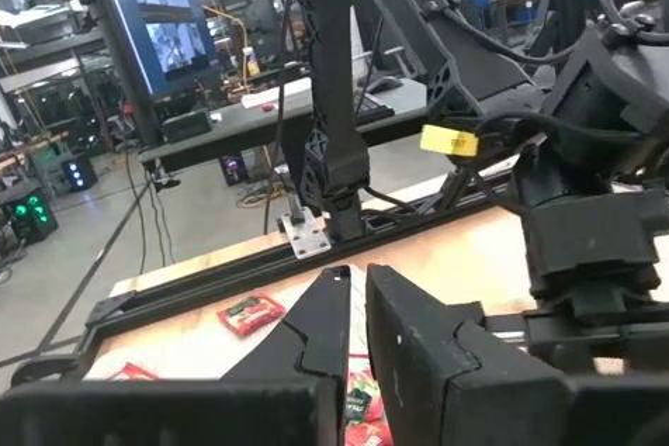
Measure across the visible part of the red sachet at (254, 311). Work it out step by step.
Physical size ≈ 6.3 cm
Edges: (227, 327), (274, 301)
Size in the image = √((274 − 227)² + (327 − 301)²) = 54 px
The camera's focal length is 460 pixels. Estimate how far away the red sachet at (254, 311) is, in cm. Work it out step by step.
Depth = focal length × physical size ÷ size in the image = 460 × 6.3 ÷ 54 = 53.7 cm
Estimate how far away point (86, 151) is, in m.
5.116
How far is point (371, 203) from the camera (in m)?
0.755
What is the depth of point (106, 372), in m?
0.520
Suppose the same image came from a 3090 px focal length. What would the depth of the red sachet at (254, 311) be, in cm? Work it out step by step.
Depth = focal length × physical size ÷ size in the image = 3090 × 6.3 ÷ 54 = 360.5 cm
